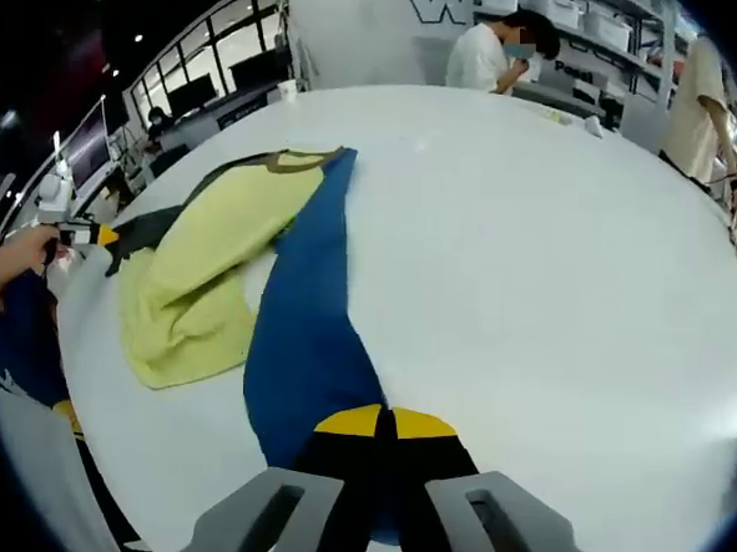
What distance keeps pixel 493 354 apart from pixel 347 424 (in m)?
0.107

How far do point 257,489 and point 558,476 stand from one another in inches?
5.70

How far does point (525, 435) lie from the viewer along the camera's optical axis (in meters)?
0.108

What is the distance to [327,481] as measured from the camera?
5.3cm

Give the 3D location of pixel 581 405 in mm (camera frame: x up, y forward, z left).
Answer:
(-76, 105, -128)

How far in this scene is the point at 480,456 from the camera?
10.9 cm

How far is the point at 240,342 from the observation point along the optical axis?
167 mm

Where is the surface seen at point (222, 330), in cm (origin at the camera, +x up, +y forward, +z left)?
(-4.0, 17.1, 10.8)

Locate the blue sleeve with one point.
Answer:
(304, 337)

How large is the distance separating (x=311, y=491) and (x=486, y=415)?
11.6 cm

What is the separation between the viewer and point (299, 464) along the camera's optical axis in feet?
0.209

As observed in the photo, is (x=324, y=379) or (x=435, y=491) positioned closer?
(x=435, y=491)

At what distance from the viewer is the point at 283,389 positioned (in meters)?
0.137

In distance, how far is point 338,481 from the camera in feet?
0.176

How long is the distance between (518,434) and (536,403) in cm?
2.3

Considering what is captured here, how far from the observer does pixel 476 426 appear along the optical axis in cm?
12.3

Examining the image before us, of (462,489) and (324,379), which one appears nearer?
(462,489)
